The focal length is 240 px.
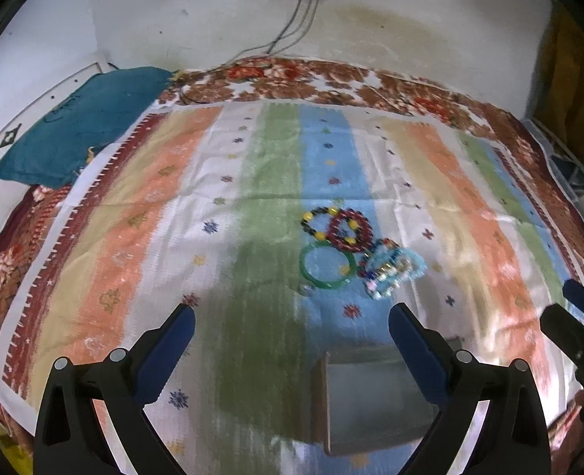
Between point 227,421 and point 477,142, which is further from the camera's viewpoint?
point 477,142

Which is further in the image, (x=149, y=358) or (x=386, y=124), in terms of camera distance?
(x=386, y=124)

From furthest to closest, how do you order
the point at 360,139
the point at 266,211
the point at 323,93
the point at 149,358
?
the point at 323,93, the point at 360,139, the point at 266,211, the point at 149,358

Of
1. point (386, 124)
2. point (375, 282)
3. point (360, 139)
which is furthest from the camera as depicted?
point (386, 124)

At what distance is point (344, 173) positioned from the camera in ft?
1.387

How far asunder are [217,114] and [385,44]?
70.4 cm

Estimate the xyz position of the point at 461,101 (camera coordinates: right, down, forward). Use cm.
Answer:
(73.2, -59.0, 71.0)

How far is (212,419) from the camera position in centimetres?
17.5

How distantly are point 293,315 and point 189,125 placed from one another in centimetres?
53.8

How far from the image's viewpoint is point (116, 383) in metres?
0.049

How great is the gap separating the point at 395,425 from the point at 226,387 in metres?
0.185

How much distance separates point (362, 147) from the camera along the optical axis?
1.576 ft

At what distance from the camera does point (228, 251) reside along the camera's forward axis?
308mm

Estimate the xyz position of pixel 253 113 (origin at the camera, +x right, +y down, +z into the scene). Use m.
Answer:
(-0.100, -0.328, 0.565)

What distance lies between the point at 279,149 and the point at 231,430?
1.532 feet

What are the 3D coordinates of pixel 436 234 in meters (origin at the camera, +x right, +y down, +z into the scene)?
(0.234, -0.006, 0.336)

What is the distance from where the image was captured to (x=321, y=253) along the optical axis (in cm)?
31.7

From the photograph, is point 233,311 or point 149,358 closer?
point 149,358

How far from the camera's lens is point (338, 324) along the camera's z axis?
0.254m

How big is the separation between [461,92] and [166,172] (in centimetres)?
119.2

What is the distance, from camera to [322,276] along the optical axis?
29.5 cm

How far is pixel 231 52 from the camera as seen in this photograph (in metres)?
0.704

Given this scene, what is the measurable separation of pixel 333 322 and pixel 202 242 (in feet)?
0.656
